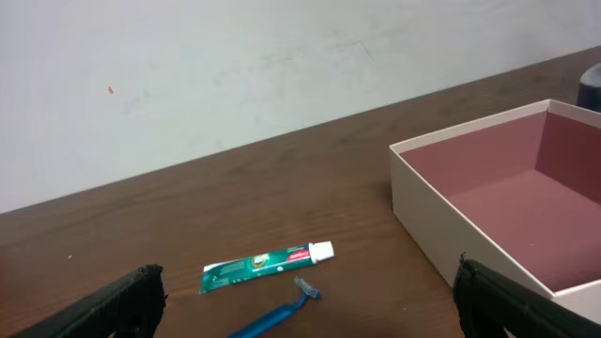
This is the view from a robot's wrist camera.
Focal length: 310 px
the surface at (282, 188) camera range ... 0.456m
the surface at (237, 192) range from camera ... 0.474m
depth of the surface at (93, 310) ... 0.067m
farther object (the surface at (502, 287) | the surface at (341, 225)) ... The surface at (341, 225)
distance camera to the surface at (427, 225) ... 0.269m
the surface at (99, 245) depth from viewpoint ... 0.427m
